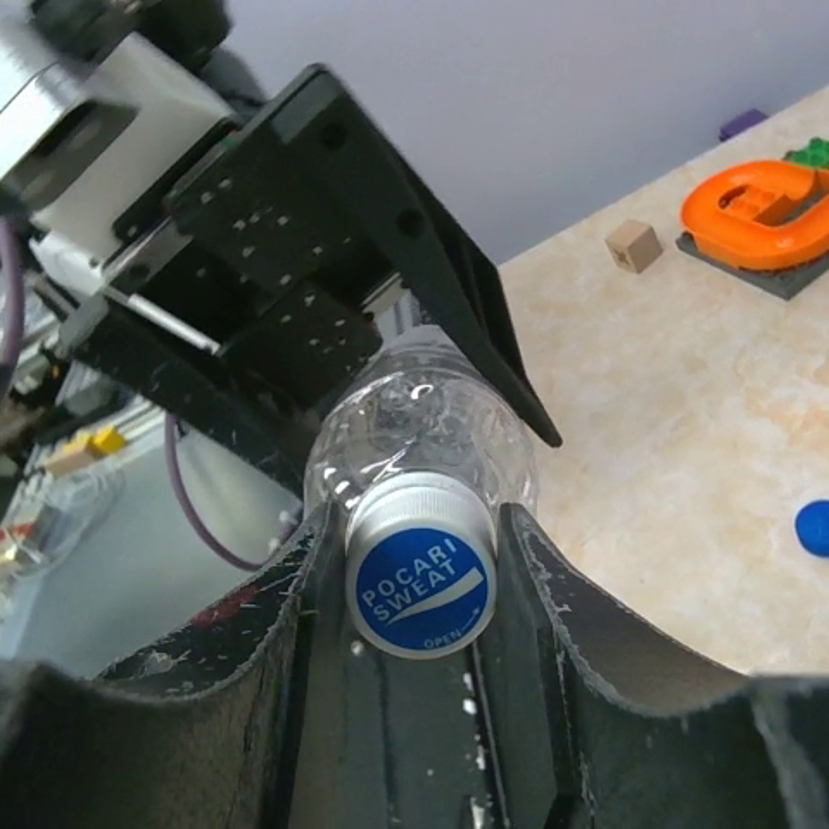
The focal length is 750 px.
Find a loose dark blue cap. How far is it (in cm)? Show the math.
Pixel: (826, 527)
Opposite edges: (827, 499), (827, 558)
Apparent span = 558 − 499 = 59 px
Actual span ≈ 3.1 cm
Depth = focal length × actual span ÷ apparent span = 750 × 3.1 ÷ 59 = 39.4 cm
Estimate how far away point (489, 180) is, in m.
0.766
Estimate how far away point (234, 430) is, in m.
0.233
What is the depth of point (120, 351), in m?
0.216
